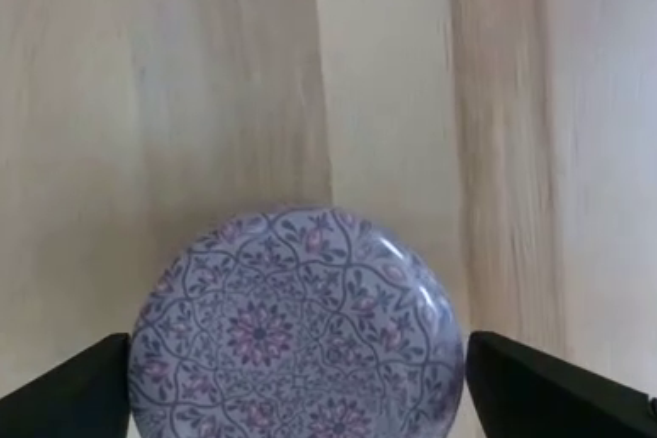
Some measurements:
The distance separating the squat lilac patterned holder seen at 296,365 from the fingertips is 1 cm.
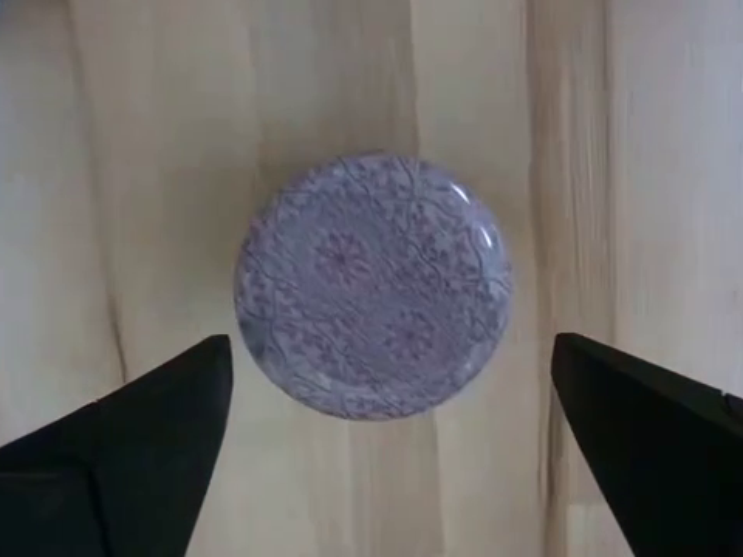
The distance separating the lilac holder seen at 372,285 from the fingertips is 2 cm.
